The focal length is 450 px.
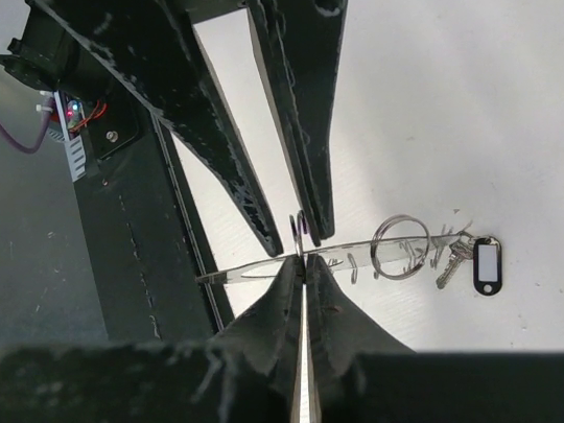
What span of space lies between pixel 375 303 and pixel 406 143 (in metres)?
0.147

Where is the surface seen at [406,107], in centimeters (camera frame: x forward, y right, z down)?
(41.3, 11.7, -9.7)

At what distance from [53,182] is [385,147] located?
0.425 m

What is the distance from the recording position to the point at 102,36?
8.7cm

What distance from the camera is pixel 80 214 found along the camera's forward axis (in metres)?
0.557

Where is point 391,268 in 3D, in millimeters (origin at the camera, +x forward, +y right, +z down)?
(393, 97, 51)

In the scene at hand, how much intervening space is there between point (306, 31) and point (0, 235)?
2.106ft

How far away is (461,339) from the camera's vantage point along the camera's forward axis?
359 mm

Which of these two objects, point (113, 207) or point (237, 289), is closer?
point (237, 289)

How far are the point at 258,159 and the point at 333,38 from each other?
370 mm

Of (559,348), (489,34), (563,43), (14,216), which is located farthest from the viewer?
(14,216)

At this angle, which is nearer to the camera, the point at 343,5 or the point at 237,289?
the point at 343,5

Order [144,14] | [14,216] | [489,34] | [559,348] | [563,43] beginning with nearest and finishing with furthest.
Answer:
1. [144,14]
2. [559,348]
3. [563,43]
4. [489,34]
5. [14,216]

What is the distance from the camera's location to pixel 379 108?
42.4 centimetres

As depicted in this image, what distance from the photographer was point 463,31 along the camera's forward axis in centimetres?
40.3

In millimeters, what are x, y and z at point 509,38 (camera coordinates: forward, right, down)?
(385, 201, -153)

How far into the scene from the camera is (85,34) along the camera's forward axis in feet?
0.283

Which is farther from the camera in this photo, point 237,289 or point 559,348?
point 237,289

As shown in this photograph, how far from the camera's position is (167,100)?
0.102 m

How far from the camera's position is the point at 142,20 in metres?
0.087

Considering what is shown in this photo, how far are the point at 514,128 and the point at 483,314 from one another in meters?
0.159

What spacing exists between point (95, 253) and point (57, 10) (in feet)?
1.624

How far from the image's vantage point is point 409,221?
393 millimetres
